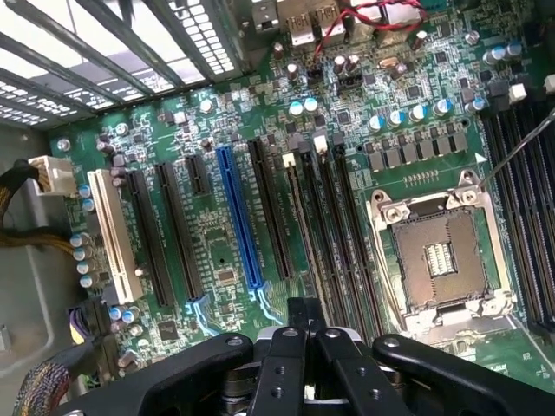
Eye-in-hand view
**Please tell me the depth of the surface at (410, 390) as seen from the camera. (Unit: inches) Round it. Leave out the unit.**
4

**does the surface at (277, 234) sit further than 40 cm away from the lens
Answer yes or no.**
No.

